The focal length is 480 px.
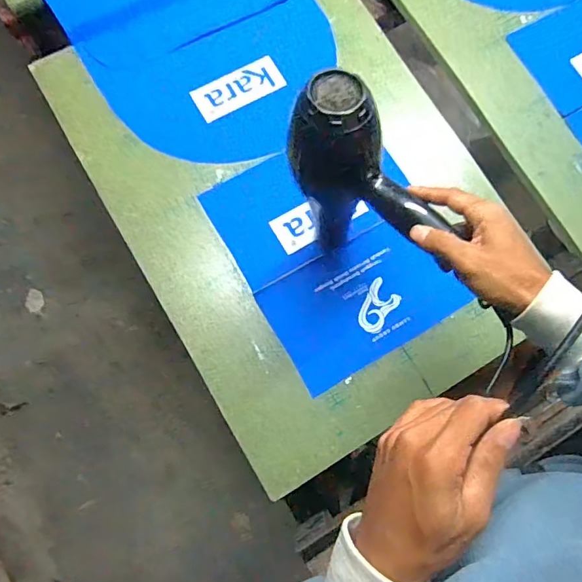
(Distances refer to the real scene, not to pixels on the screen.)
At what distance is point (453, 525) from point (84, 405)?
1.347m

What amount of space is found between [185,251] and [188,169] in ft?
0.354

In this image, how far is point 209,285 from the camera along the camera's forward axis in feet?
2.037

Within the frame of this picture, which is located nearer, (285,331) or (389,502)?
(389,502)

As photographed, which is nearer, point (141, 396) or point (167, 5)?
point (167, 5)

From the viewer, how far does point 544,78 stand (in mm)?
656

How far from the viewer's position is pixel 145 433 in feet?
4.481

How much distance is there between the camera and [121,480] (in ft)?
4.432

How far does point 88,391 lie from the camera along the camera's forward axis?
141.9 cm

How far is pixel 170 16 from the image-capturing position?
0.740 m

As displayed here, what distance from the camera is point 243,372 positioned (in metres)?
0.588

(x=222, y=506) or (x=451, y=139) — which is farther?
(x=222, y=506)

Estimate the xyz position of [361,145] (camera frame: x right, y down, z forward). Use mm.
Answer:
(66, -129, 430)

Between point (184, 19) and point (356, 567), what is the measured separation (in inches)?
29.14

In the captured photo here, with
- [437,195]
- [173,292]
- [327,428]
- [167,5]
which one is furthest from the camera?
[167,5]

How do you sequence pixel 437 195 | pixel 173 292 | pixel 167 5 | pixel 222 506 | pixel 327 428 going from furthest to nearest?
pixel 222 506 > pixel 167 5 > pixel 173 292 > pixel 327 428 > pixel 437 195

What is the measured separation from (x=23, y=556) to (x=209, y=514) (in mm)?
462

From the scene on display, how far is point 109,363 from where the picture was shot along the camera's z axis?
140.9cm

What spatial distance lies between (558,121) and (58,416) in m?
1.409

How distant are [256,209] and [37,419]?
3.659 feet

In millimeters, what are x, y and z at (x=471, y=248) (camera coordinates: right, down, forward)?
(146, -34, 372)

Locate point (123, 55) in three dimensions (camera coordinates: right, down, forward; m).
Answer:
(-0.224, -0.325, 0.724)

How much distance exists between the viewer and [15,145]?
5.199 feet
